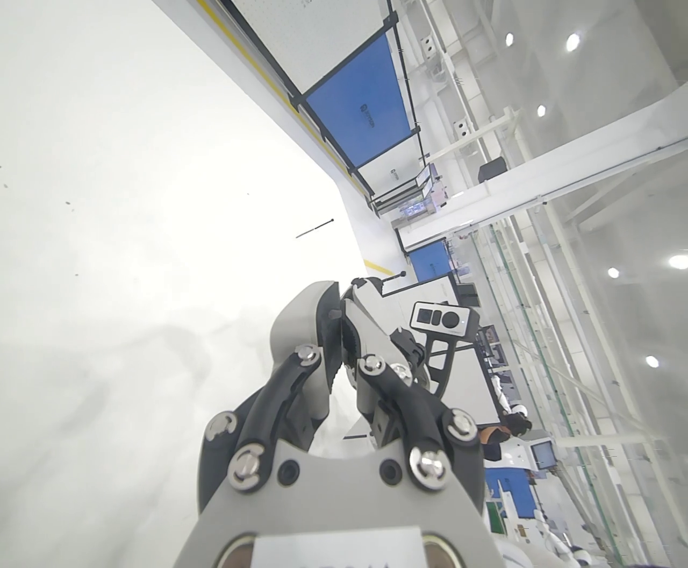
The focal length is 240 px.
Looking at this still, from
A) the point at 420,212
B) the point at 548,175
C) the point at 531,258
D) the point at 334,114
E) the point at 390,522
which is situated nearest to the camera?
the point at 390,522

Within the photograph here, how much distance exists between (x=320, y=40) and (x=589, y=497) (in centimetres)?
636.3

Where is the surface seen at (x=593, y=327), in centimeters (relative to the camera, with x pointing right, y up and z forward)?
(364.7, -49.9, 341.1)

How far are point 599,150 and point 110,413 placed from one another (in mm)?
3553

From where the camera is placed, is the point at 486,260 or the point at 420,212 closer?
the point at 420,212

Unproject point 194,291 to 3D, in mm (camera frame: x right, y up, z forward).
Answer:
(-128, 0, 214)

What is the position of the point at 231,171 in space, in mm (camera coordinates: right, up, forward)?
(-135, 154, 306)

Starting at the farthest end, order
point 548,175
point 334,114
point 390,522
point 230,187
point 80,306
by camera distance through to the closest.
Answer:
point 548,175 → point 334,114 → point 230,187 → point 80,306 → point 390,522

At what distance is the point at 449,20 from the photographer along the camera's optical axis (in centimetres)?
386.0

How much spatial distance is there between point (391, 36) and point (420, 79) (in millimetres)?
2129

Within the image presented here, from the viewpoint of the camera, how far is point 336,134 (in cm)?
215.5

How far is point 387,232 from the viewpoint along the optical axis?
3340mm

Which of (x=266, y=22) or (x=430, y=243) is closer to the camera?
(x=266, y=22)

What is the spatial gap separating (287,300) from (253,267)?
6.6 cm

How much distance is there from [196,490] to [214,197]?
26.8 cm

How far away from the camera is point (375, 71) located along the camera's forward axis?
173.1 cm

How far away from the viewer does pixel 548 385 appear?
374.6 centimetres

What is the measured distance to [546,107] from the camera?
126.07 inches

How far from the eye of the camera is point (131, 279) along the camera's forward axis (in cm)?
17.3

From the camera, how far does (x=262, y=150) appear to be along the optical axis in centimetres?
38.6

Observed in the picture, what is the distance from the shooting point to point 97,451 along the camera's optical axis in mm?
134

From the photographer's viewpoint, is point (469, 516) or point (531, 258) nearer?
point (469, 516)

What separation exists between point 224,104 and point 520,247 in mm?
4536
